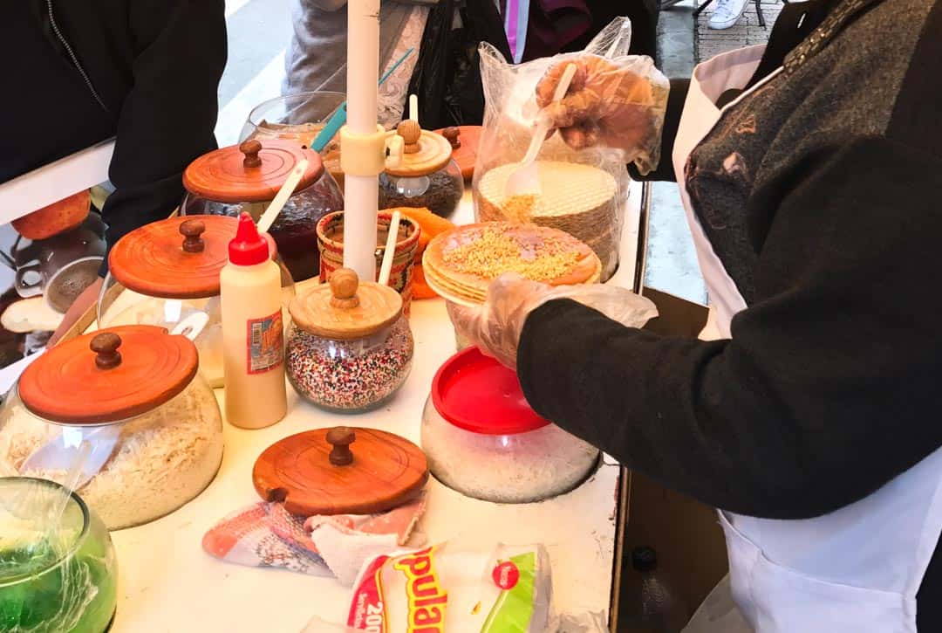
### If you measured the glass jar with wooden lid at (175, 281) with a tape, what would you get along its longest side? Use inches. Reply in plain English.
Best guess, 6.8 inches.

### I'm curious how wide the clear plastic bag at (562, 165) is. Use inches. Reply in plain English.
About 7.5 inches.

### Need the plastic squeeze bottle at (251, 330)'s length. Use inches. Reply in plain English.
That's around 7.4 inches.

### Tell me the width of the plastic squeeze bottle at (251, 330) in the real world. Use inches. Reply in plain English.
It's about 2.1 inches across.

